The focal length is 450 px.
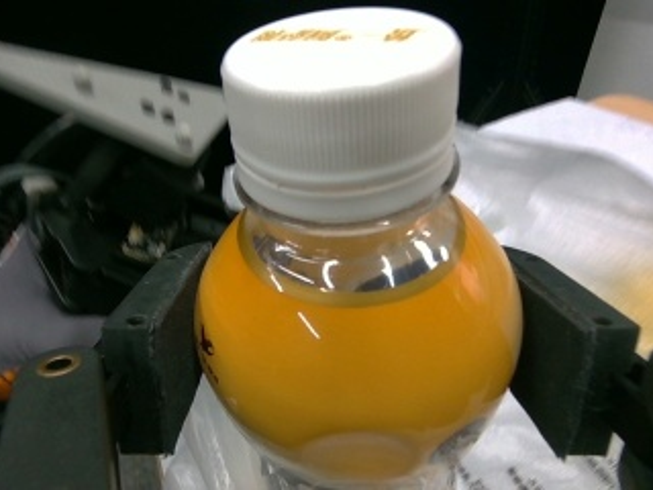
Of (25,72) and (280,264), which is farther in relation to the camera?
(25,72)

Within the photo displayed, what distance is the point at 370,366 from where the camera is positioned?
2.57 inches

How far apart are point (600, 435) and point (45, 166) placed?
0.192 metres

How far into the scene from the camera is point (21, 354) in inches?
6.91

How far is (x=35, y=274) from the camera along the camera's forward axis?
17.4 centimetres

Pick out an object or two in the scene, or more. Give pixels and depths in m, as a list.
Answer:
- bottle [358,348]: 0.065 m

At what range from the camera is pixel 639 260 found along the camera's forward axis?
296 millimetres

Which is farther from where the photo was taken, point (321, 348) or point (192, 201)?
point (192, 201)

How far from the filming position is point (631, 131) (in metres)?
0.428

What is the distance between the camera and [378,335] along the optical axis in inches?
2.58

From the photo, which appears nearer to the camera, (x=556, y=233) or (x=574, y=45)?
(x=556, y=233)

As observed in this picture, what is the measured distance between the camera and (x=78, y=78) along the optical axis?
14.6cm

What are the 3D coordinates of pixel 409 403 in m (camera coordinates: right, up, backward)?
(0.012, -0.023, -0.066)

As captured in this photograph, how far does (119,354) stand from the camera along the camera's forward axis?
0.222 feet

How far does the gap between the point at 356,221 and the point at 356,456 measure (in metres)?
0.037

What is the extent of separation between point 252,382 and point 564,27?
4.918 feet

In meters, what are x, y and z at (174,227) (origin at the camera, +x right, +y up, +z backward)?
(-0.067, 0.008, -0.194)

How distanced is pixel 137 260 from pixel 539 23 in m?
1.442
